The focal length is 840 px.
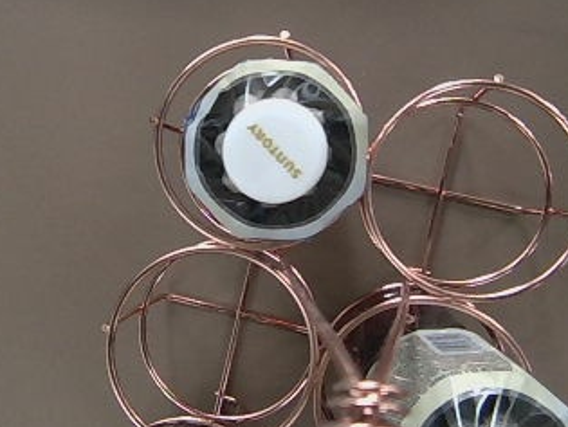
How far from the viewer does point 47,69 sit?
45.7 cm

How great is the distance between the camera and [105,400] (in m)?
0.458

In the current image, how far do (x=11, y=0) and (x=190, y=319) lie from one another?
20.4 cm

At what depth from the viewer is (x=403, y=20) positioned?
447 mm

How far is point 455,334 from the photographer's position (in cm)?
33.3

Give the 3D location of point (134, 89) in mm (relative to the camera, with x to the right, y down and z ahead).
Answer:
(-82, -68, 454)

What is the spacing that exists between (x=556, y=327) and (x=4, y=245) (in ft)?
0.978

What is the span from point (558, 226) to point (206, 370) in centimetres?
19.9

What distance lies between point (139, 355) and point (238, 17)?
0.193 metres

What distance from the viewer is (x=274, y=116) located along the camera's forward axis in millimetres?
234

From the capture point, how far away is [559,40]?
1.453 ft

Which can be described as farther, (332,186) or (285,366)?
(285,366)

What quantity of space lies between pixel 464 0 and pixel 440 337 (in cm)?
20.2

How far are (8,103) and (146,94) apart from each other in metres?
0.079

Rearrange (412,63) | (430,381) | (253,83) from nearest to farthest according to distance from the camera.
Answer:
(253,83)
(430,381)
(412,63)

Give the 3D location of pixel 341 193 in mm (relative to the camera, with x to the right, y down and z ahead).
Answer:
(18, -6, 268)

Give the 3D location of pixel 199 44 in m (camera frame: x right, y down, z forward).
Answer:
(-0.046, -0.092, 0.452)

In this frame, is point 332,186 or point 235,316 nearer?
point 332,186

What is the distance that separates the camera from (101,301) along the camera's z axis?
457 mm

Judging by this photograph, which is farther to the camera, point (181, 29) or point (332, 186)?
point (181, 29)

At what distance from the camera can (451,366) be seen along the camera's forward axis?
0.283 m

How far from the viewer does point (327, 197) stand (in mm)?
265

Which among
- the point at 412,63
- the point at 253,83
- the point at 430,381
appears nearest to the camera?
the point at 253,83
